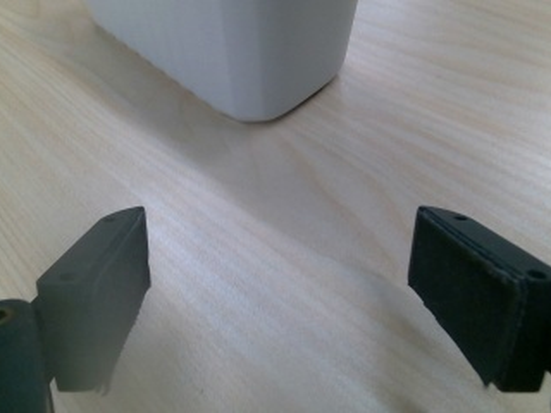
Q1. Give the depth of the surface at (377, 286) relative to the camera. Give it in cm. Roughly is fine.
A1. 12 cm

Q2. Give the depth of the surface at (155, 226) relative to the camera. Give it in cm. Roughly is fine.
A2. 13 cm

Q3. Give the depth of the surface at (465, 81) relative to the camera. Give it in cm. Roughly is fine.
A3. 18 cm

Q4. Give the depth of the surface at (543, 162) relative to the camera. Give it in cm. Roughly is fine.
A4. 15 cm

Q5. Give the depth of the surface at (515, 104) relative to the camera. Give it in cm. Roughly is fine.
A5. 17 cm

